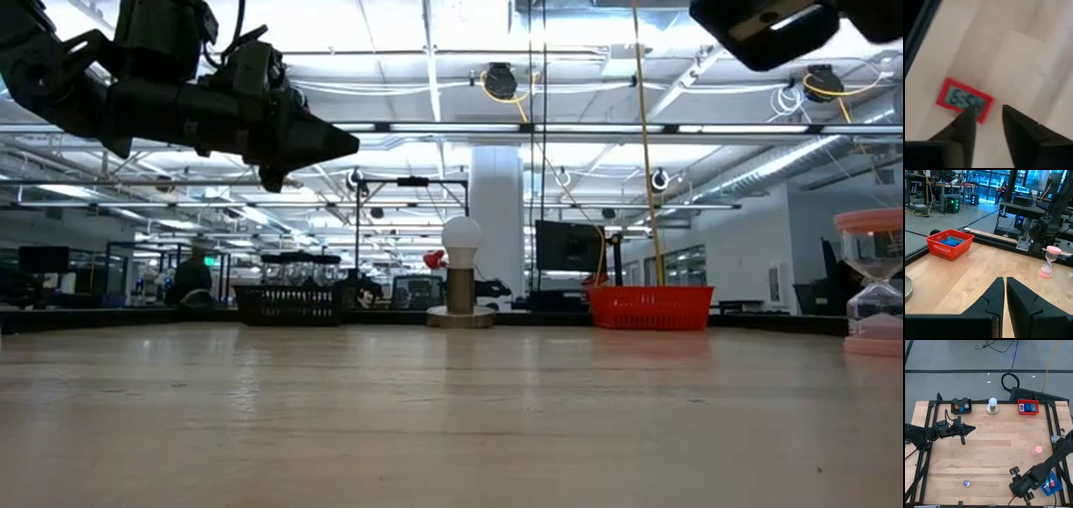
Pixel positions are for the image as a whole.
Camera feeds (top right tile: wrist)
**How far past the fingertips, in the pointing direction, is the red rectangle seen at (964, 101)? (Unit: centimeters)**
Roughly 5.7 centimeters.

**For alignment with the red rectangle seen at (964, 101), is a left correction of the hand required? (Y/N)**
Y.

